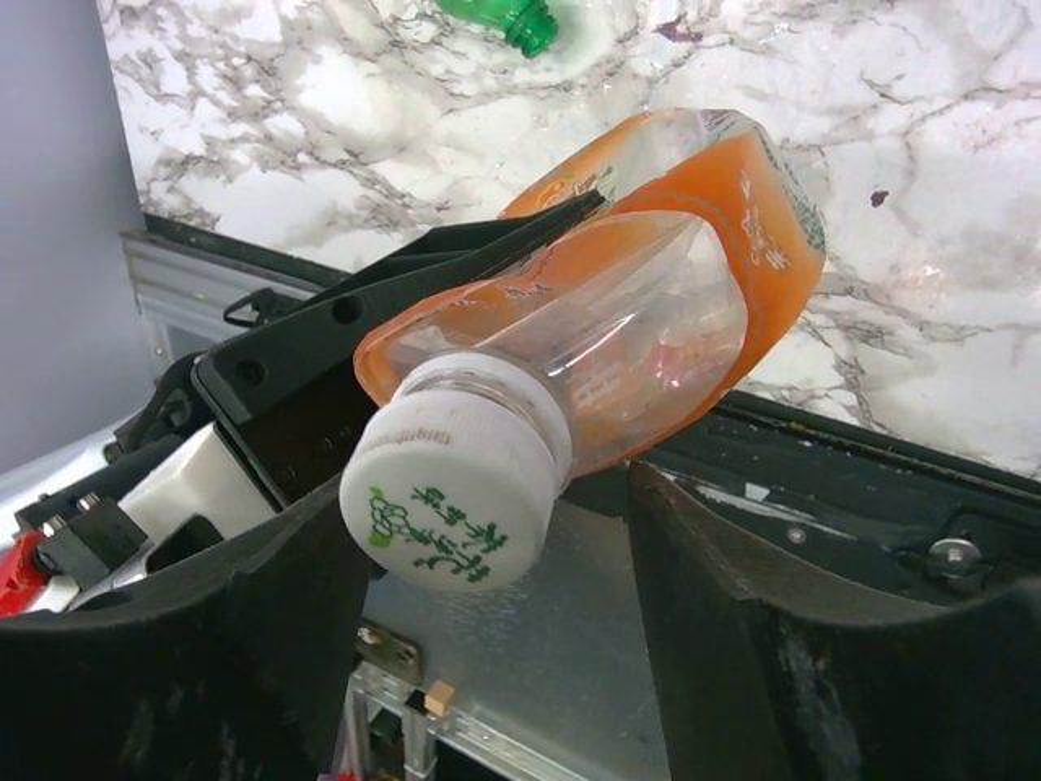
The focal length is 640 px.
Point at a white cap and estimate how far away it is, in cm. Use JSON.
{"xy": [452, 480], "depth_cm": 8.3}
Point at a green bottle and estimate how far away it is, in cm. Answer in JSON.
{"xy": [526, 33], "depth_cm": 36.7}
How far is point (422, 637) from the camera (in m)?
0.75
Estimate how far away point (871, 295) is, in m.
0.38
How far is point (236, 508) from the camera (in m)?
0.19
